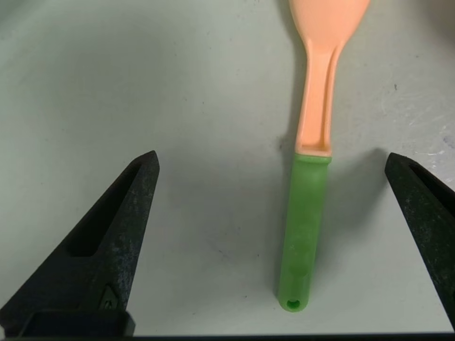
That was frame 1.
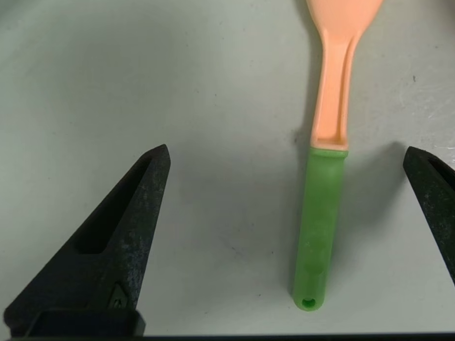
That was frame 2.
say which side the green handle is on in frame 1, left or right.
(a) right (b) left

a

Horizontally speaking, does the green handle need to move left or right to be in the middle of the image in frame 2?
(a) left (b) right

a

